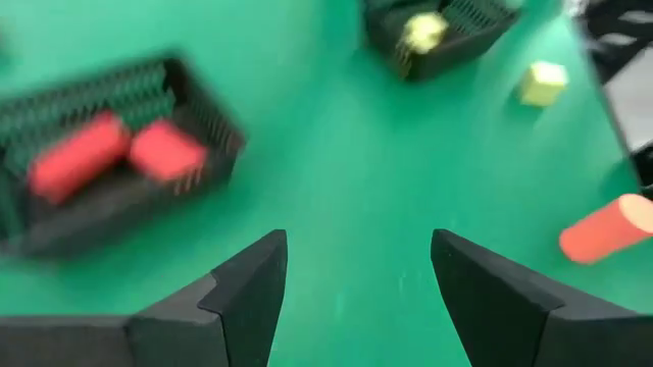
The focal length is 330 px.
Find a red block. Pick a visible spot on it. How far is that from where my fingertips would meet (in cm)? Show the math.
Where the fingertips would meet: pixel (359, 244), depth ≈ 11.0 cm
Red block: pixel (71, 163), depth ≈ 23.1 cm
Ahead = object depth - fingertip depth = 23.1 - 11.0 = 12.1 cm
Right of the fingertips ≈ -19.2 cm
Down from the fingertips ≈ -3.6 cm
Straight-line distance = √(ahead² + right² + down²) = √(12.1² + (-19.2)² + (-3.6)²) = 23.0 cm
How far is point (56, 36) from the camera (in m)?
0.313
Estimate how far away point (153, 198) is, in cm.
21.7
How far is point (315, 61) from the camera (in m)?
0.348
